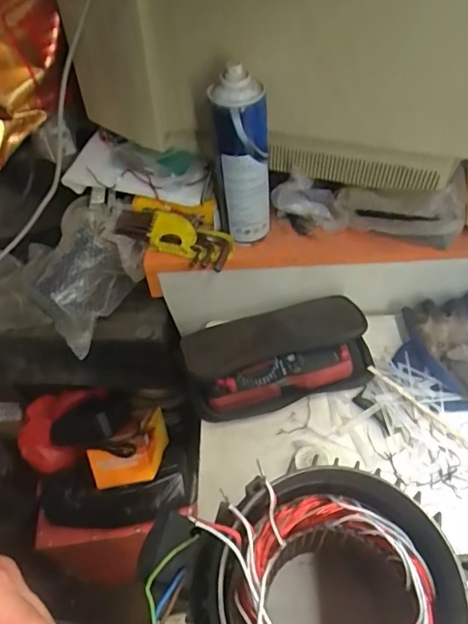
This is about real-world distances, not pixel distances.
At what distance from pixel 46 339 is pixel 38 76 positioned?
1.235ft

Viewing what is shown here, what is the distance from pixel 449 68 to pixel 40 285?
0.600 m

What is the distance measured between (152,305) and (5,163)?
29.4cm

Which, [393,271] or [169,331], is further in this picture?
[169,331]

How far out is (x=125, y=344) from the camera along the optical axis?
0.735 m

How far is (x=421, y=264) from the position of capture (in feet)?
2.087

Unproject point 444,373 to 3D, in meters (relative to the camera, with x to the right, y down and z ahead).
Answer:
(0.266, 0.077, 0.612)

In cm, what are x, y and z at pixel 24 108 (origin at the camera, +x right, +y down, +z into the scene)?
(-28.5, -27.6, 65.8)

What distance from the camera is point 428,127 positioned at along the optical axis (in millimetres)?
663

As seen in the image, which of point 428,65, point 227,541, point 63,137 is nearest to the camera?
point 227,541

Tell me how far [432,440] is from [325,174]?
34.6cm

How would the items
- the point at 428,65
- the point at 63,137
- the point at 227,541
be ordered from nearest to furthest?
the point at 227,541
the point at 428,65
the point at 63,137

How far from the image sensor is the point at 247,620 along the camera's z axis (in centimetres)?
33.2

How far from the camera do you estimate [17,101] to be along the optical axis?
0.633 meters

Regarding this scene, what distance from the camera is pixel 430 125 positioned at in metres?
0.661

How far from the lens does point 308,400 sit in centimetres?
62.0

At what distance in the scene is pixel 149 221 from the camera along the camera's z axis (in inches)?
25.68

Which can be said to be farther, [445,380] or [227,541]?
[445,380]

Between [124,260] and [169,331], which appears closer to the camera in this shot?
[124,260]

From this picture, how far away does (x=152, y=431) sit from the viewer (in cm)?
86.7

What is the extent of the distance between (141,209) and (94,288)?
0.135 m

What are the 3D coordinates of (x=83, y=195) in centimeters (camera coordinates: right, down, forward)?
(-21.6, -16.8, 69.8)

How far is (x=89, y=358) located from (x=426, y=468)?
0.510m
